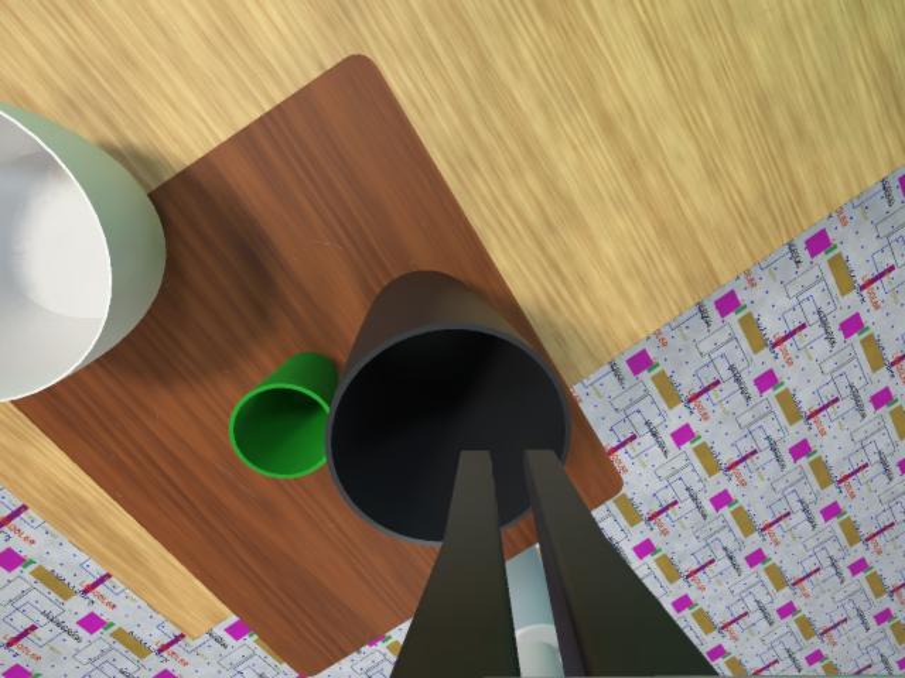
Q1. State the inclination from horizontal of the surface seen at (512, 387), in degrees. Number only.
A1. 88

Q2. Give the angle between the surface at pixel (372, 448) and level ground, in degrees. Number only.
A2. 89

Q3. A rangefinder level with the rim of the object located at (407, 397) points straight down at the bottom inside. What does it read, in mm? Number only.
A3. 201

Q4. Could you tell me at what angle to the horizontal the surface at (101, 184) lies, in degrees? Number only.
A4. 88

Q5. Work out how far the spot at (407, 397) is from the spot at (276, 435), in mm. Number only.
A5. 106

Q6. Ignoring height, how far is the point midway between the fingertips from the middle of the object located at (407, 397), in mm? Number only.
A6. 62

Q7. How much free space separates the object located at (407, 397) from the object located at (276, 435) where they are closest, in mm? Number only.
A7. 20

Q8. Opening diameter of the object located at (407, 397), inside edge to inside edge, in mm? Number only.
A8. 110

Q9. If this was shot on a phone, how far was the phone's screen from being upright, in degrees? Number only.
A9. 73

